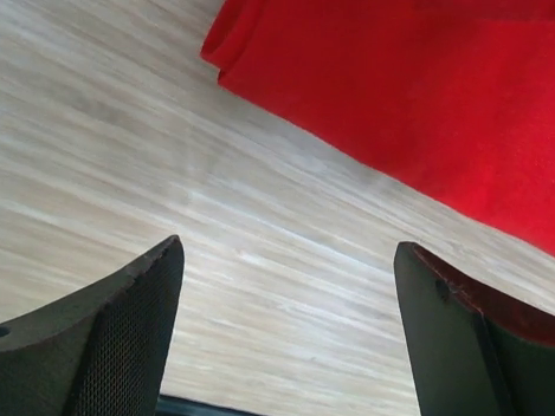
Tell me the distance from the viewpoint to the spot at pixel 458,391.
Looks like 9.3 cm.

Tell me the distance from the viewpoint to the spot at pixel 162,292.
Looks like 12.8 cm.

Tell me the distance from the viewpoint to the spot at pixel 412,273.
Looks like 12.7 cm.

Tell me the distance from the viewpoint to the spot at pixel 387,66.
Looks like 12.9 cm.

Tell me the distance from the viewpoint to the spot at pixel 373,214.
Looks like 17.3 cm.

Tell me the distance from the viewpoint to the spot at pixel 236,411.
Looks like 27.8 cm.

